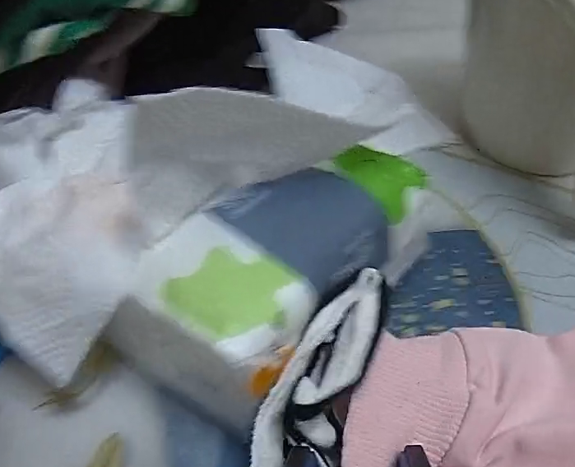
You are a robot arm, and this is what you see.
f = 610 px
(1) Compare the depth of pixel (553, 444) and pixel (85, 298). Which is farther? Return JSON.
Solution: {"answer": "pixel (85, 298)"}
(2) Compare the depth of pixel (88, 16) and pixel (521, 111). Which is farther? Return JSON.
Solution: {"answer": "pixel (521, 111)"}
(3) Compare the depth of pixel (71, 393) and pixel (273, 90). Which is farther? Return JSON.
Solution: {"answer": "pixel (273, 90)"}
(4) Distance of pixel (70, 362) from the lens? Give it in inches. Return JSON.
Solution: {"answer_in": 7.2}
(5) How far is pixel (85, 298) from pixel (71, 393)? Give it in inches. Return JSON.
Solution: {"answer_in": 1.7}
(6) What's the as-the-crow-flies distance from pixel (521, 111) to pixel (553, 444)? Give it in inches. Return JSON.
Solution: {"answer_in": 6.5}
